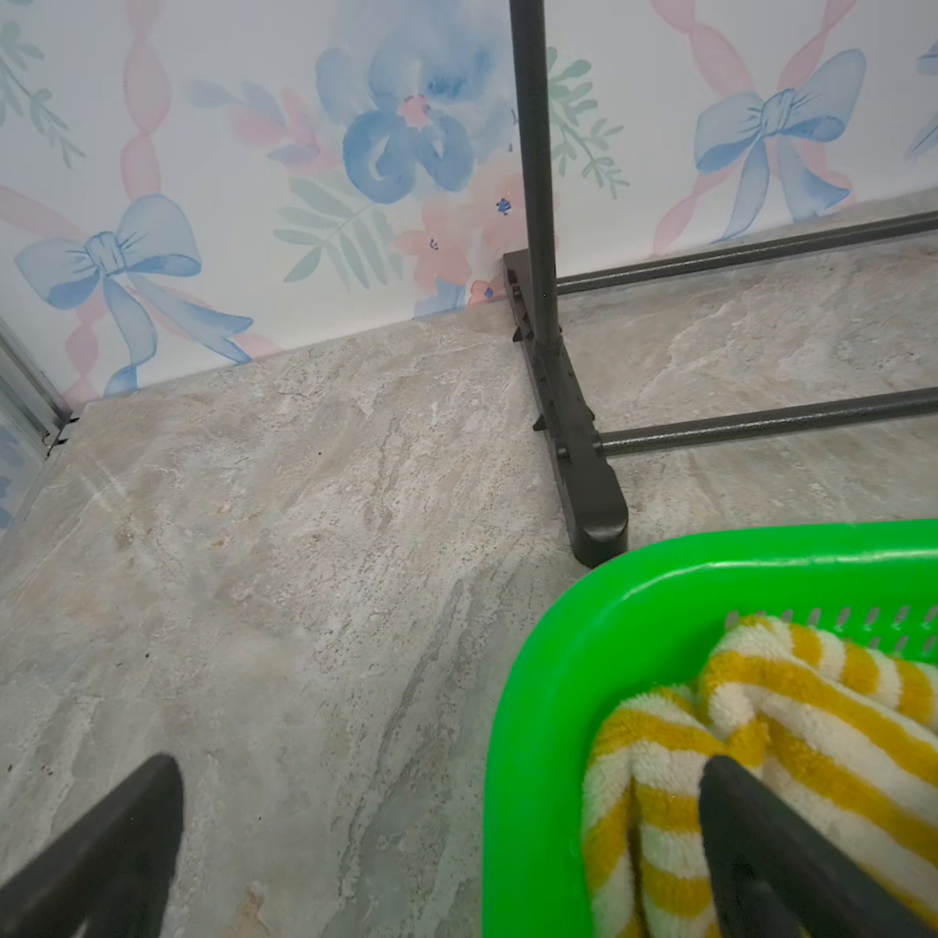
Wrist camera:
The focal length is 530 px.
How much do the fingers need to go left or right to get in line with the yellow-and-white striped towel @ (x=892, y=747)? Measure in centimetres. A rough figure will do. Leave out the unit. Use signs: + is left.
-10
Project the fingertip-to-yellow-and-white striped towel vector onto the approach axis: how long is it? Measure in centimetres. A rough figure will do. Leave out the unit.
2
